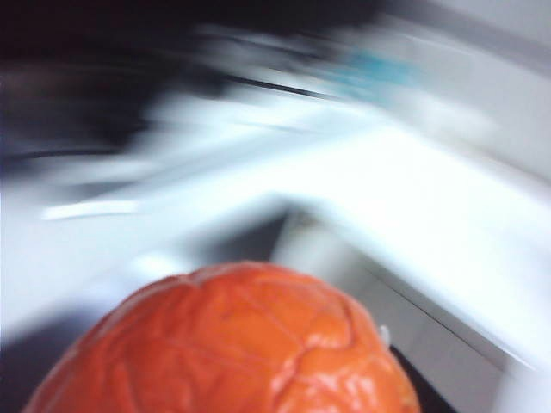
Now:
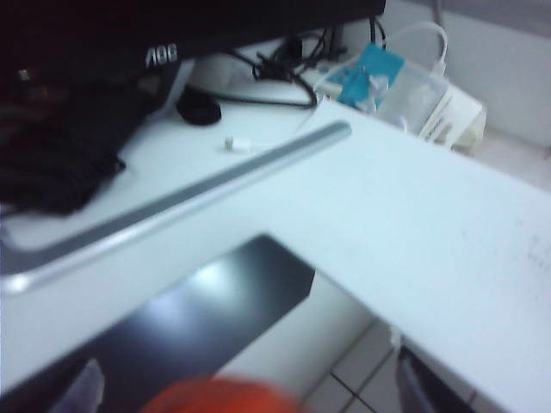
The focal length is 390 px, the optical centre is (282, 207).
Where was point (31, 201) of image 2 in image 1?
[86, 148]
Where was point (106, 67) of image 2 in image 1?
[164, 37]
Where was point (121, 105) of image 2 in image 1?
[152, 74]
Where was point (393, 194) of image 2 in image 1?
[382, 174]
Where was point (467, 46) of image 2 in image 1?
[436, 60]
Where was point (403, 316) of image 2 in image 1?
[397, 262]
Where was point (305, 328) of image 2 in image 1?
[325, 264]
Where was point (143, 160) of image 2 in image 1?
[169, 125]
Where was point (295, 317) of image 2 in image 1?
[317, 257]
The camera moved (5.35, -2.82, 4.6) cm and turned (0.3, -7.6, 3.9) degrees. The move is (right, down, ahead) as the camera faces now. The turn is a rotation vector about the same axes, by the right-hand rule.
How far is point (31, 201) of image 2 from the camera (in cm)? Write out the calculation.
In image 1: (86, 148)
Lens distortion: small
With the camera's turn undone = (86, 148) rotated by (-0.3, 7.6, -3.9) degrees = (144, 164)
Shift in x = 144 - 31 = 113 px
Pixels from centre = 144 - 282 = -138 px
Depth = (focal length * move right - pixels from centre * move ahead) / shift = (390 * 5.35 - (-138) * 4.6) / 113 = (2086.5 - (-634.8)) / 113 = 2721.3 / 113 = 24.1 cm
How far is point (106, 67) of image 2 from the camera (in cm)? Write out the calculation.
In image 1: (164, 37)
Lens distortion: small
With the camera's turn undone = (164, 37) rotated by (-0.3, 7.6, -3.9) degrees = (208, 51)
Shift in x = 208 - 106 = 102 px
Pixels from centre = 208 - 282 = -74 px
Depth = (focal length * move right - pixels from centre * move ahead) / shift = (390 * 5.35 - (-74) * 4.6) / 102 = (2086.5 - (-340.4)) / 102 = 2426.9 / 102 = 23.8 cm
